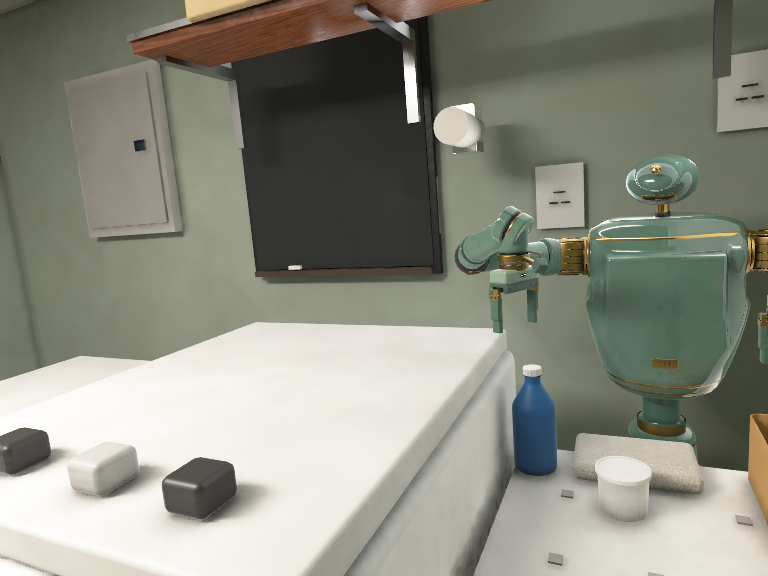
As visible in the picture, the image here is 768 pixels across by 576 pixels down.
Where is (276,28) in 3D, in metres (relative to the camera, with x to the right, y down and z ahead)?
(-0.324, -0.783, 1.577)

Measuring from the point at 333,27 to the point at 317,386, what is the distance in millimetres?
1134

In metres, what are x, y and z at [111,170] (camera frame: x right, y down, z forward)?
(-1.377, -0.594, 2.640)

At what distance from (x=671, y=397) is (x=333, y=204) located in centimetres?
141.4

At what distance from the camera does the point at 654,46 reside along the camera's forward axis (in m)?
1.663

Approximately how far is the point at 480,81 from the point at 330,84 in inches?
23.71

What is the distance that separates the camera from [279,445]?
82.6 cm

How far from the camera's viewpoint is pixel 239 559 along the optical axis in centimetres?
56.0

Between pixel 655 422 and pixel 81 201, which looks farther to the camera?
pixel 81 201

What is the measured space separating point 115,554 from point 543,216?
1651mm

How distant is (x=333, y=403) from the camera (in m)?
0.986

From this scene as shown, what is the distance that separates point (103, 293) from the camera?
2939 mm

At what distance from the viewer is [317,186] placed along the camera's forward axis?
2.203 m

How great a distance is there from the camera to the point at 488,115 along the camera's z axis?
1.910 meters

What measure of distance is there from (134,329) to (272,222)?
1166 mm

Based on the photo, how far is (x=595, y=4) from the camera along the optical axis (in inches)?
67.28

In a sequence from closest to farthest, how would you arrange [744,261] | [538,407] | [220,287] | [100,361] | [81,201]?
[538,407] → [744,261] → [100,361] → [220,287] → [81,201]

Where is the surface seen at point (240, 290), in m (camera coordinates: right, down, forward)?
(-0.695, 0.012, 2.531)

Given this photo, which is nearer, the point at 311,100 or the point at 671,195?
the point at 671,195

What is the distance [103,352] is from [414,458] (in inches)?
109.72

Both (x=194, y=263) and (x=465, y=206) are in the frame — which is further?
(x=194, y=263)

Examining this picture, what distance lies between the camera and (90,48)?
265.2cm

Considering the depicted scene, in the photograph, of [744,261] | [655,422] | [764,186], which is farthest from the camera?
[764,186]
